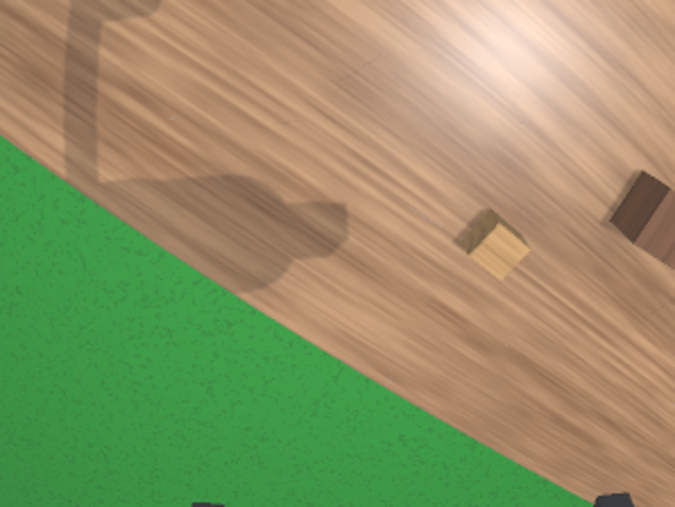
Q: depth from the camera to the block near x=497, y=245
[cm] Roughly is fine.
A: Maybe 31 cm.
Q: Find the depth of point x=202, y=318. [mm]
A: Depth: 1263 mm.
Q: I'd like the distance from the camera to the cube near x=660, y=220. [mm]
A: Around 287 mm.
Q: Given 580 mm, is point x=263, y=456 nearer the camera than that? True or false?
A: false
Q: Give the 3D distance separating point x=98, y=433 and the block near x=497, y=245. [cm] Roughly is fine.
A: Just about 140 cm.
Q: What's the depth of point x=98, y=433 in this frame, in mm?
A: Close to 1416 mm.
